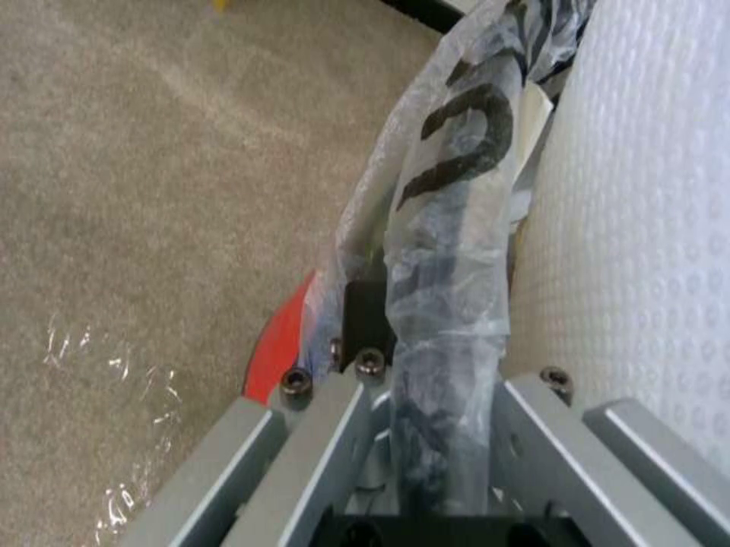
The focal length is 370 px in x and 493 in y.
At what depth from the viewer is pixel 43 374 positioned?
0.36m

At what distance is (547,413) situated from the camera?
7.9cm

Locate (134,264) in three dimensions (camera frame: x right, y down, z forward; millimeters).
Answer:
(-267, -5, 429)

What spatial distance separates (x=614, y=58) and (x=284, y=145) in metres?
0.50

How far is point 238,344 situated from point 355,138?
32.4 centimetres

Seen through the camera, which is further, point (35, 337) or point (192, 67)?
point (192, 67)

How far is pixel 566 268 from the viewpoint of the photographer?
0.443 feet

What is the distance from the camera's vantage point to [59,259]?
40.6 centimetres

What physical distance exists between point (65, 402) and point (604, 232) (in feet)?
1.48

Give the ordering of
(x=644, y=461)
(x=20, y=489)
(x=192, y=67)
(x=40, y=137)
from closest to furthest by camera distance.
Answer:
(x=644, y=461) < (x=20, y=489) < (x=40, y=137) < (x=192, y=67)

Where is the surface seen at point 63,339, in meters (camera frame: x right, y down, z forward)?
(-0.309, 0.054, 0.377)

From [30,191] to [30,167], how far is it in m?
0.03

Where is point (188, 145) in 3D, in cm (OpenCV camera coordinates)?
(-24.4, -13.0, 51.4)

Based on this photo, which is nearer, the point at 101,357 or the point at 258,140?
the point at 101,357

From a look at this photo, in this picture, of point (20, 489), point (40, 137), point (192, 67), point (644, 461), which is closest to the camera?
point (644, 461)

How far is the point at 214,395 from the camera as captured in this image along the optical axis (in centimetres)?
39.9

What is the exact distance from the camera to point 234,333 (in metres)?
0.43

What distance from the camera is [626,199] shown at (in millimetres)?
114

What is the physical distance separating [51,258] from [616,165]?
0.51m

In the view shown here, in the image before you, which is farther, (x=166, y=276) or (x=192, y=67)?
(x=192, y=67)

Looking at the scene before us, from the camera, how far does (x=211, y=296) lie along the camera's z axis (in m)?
0.44

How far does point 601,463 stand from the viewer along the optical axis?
0.07m

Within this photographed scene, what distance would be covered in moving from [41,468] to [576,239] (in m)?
0.44
